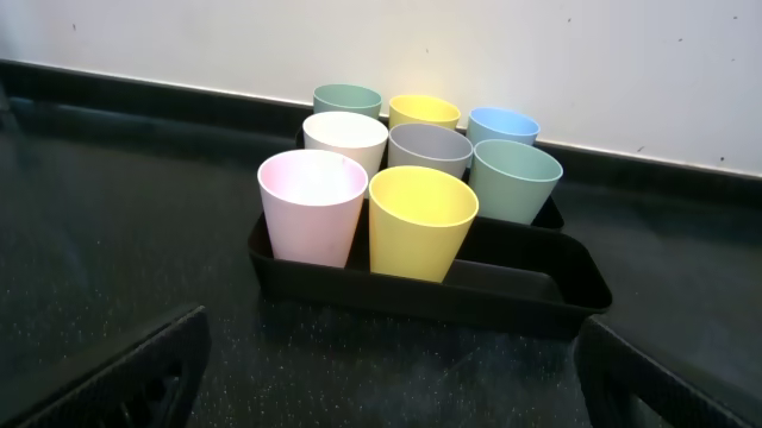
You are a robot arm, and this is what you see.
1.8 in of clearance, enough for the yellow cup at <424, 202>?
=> no
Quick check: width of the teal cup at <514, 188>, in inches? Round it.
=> 3 in
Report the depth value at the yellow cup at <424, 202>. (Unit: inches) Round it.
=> 12 in
